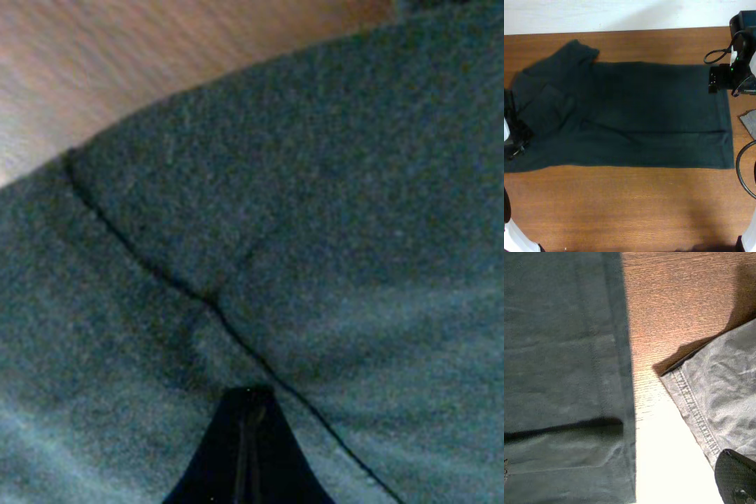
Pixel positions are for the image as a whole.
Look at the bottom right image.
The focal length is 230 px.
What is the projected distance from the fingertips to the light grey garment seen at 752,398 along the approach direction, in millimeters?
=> 135 mm
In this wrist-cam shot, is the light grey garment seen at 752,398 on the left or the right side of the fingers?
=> right
